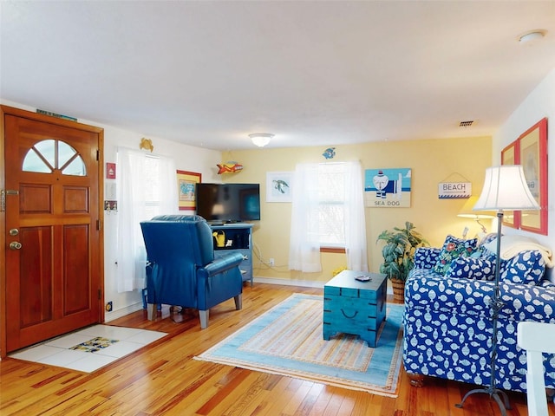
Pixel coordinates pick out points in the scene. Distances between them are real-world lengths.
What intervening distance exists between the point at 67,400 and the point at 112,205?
2.18 m

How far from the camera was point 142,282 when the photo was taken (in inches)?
171

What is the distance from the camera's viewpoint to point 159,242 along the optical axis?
379cm

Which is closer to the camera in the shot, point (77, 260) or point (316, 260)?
point (77, 260)

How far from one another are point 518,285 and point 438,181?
2921 millimetres

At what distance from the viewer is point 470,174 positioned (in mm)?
4809

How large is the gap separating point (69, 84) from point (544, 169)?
3.47m

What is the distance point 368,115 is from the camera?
3621mm

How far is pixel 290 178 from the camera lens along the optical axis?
5.80 metres

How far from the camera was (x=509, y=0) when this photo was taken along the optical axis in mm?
1540

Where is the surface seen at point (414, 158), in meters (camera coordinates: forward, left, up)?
(5.05, -1.90, 0.69)

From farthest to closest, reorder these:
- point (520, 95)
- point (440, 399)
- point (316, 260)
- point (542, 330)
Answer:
point (316, 260) → point (520, 95) → point (440, 399) → point (542, 330)

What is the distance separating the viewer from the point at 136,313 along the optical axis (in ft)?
14.1

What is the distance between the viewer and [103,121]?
3.84 meters

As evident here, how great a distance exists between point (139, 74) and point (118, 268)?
95.4 inches

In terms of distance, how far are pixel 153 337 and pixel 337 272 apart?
2790mm

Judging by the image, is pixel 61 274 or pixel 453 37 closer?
pixel 453 37

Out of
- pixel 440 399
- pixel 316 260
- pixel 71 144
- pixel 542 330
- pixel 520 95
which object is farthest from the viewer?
pixel 316 260

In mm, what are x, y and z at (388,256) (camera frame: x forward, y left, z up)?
(4750, -1451, -638)

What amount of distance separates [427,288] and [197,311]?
113 inches

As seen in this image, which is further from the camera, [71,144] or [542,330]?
[71,144]

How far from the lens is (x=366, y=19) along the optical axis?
5.59ft

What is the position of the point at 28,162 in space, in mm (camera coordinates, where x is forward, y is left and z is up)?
(3219, 2200, 402)
